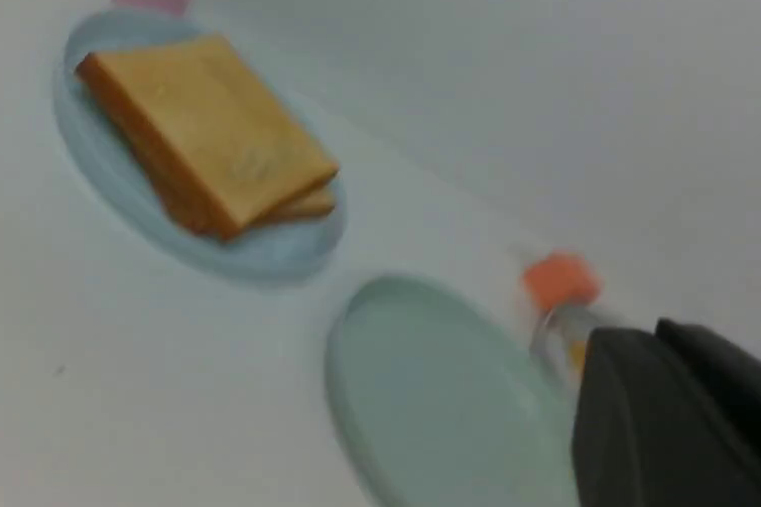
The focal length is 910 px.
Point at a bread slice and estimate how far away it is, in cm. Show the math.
Position in the image: (220, 141)
Opposite edges: (136, 49), (279, 208)
Apparent size = √((279 − 136)² + (208 − 49)²) = 214 px
True size ≈ 10.6 cm
Depth = focal length × true size ÷ apparent size = 910 × 10.6 ÷ 214 = 45.1 cm
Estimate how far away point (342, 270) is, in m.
0.481
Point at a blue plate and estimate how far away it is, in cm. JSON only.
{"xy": [278, 252], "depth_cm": 45.7}
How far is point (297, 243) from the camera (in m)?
0.469
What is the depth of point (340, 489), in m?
0.386
